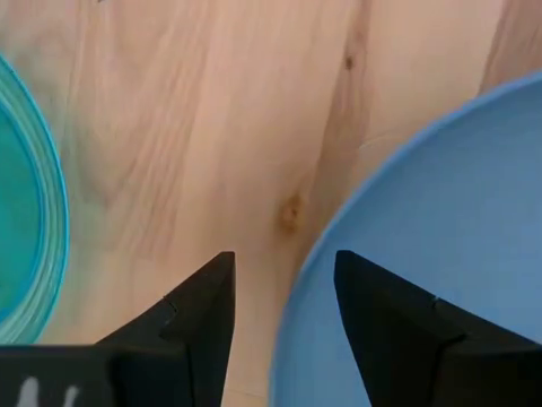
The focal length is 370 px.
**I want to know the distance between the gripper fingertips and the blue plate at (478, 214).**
My estimate: 6.9 cm.

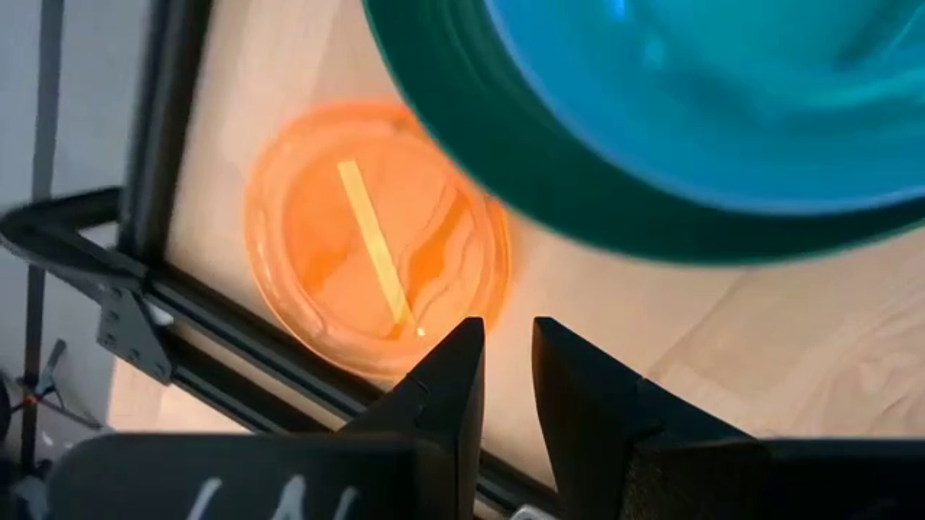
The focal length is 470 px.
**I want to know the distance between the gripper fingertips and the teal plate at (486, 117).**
My estimate: 10.7 cm.

